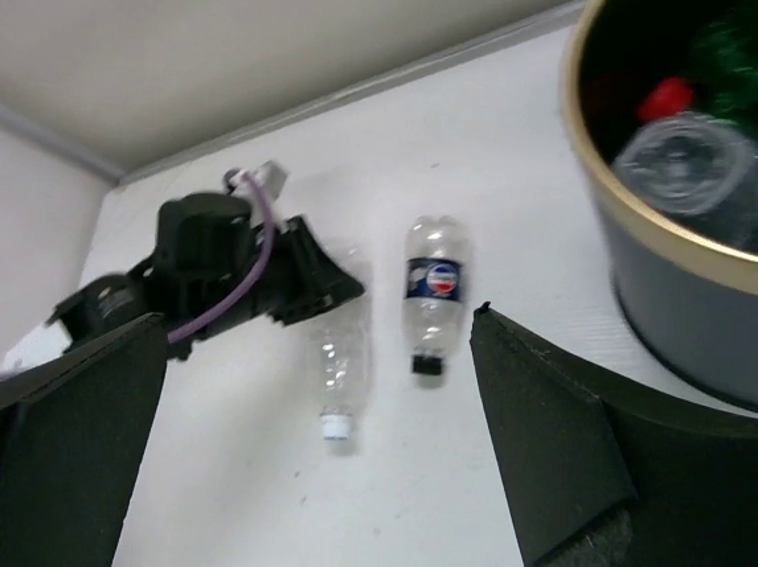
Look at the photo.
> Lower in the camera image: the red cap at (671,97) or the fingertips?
the fingertips
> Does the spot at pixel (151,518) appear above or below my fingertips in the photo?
below
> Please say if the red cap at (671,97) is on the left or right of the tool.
right
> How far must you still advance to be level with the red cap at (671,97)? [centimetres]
20.1
